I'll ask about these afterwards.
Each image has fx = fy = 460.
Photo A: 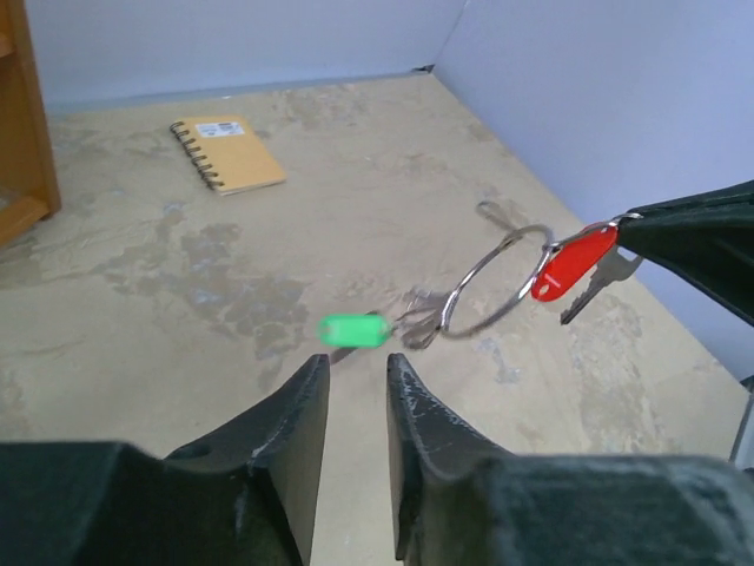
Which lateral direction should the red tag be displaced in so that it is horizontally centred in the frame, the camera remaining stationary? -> Left.
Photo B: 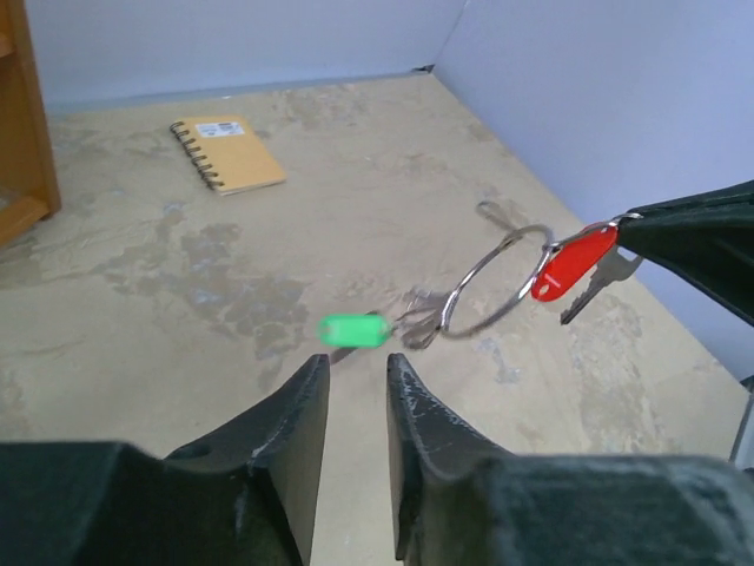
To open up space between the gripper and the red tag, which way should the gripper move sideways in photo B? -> Left.
